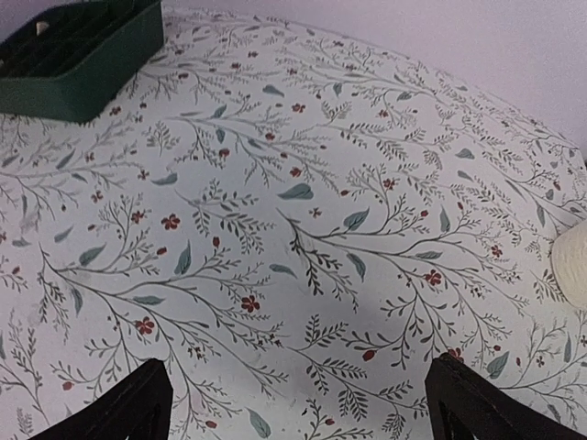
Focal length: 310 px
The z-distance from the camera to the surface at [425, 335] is 23.4 cm.
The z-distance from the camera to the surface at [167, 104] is 35.0 cm.
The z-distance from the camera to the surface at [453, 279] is 26.2 cm.
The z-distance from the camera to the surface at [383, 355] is 22.4 cm.
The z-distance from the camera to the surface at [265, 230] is 27.3 cm.
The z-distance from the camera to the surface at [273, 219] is 27.9 cm.
